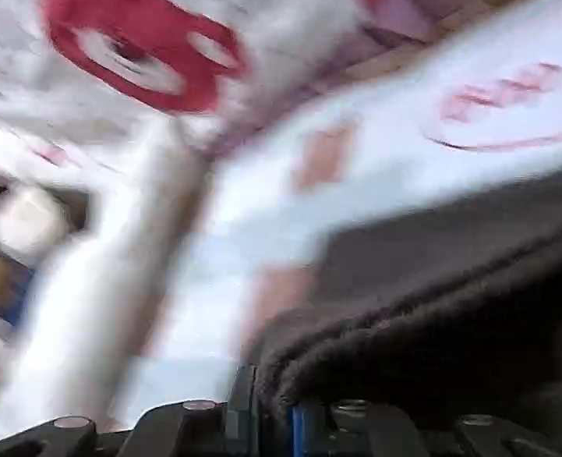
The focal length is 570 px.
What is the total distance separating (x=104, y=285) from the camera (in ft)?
1.767

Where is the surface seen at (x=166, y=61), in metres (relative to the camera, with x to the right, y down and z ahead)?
(-0.118, -0.174, 0.578)

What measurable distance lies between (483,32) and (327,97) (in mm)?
177

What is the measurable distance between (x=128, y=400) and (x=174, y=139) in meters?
0.271

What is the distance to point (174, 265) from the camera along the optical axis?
58.1 centimetres

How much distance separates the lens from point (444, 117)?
0.396 metres

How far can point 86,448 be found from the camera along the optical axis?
8.2cm

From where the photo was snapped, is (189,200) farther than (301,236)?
Yes

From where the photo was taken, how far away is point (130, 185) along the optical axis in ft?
2.031

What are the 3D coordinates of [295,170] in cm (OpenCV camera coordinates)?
(1.3, -5.3, 52.5)

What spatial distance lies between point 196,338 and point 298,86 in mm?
251

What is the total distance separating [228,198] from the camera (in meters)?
0.603

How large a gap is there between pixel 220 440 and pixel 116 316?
1.505 feet

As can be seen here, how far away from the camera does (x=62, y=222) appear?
82.1 centimetres

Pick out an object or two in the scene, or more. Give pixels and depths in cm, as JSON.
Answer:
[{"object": "long white pillow", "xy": [107, 302], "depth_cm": 53.1}]

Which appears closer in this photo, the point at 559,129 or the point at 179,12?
the point at 559,129

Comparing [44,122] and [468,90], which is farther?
[44,122]

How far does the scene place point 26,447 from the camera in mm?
79
